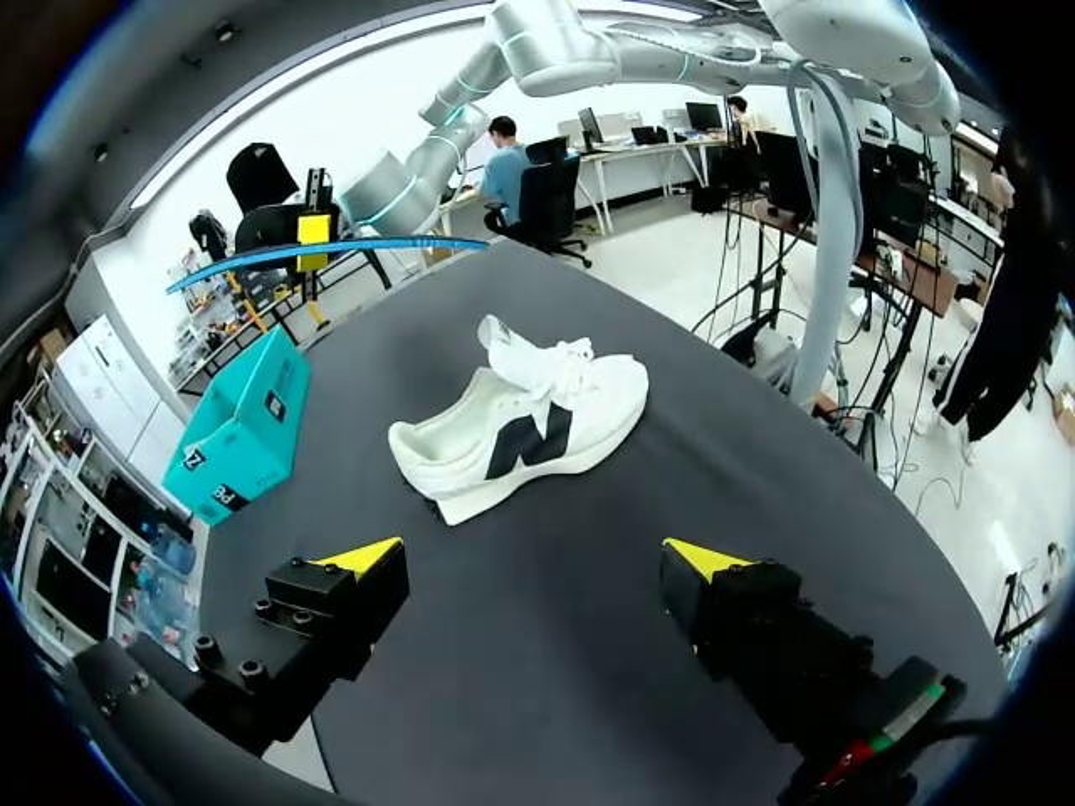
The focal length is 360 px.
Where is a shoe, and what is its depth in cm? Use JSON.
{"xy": [546, 412], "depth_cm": 34.8}
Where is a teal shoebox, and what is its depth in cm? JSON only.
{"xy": [241, 437], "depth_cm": 43.5}
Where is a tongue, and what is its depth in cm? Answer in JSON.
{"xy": [516, 360], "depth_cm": 31.9}
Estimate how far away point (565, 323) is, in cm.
59.2
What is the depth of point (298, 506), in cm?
46.1
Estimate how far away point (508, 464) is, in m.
0.345
